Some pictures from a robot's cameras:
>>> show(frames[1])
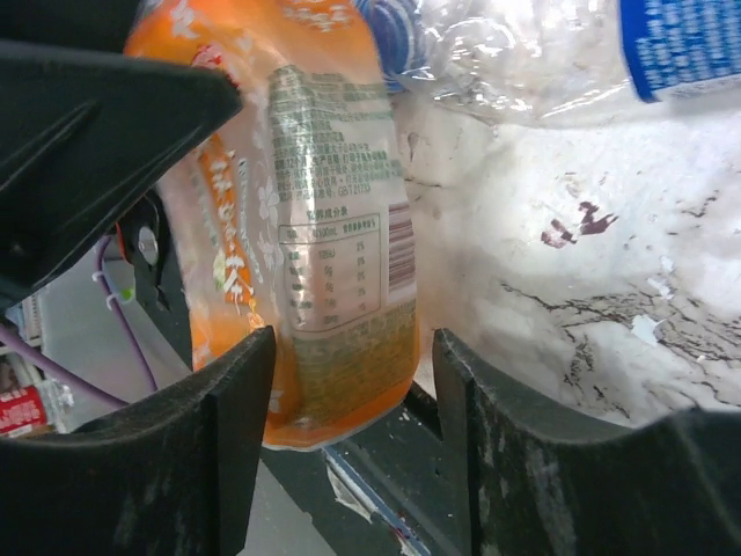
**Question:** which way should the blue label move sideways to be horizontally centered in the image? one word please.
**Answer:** left

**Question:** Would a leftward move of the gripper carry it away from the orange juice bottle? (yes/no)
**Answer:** no

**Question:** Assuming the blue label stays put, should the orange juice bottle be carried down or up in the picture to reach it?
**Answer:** up

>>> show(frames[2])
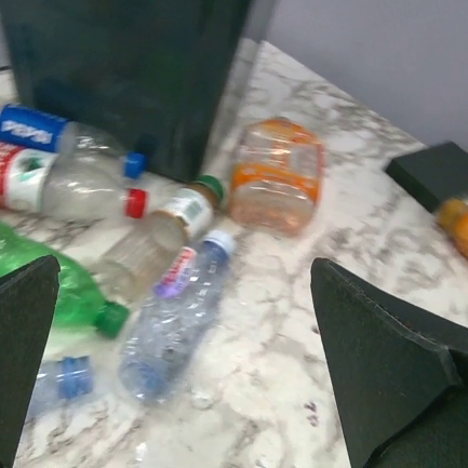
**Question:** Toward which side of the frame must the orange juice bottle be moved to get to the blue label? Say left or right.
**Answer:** left

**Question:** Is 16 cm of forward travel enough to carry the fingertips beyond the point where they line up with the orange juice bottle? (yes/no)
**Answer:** no

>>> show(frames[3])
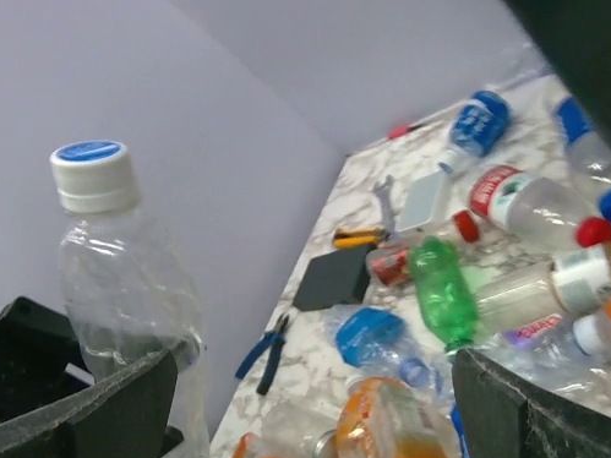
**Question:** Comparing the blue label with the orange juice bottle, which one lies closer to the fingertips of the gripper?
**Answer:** the blue label

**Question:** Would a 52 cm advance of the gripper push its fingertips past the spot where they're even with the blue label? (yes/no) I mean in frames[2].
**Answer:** yes

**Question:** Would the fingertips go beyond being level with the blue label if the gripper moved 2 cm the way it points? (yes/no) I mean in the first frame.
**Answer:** yes

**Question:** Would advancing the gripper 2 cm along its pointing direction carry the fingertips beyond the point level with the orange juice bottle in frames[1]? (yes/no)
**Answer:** yes

